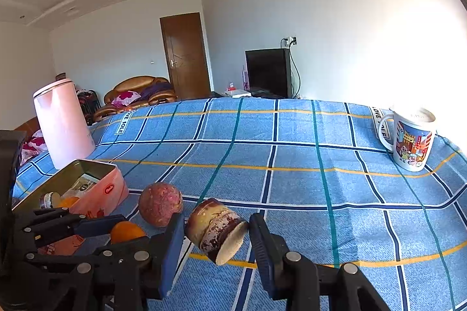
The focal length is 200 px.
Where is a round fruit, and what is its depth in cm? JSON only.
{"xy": [160, 200], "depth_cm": 19.5}
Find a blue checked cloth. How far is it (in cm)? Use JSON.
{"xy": [310, 165], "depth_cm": 27.4}
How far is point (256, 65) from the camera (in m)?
1.78
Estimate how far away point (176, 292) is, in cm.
14.3
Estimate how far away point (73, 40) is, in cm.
278.0
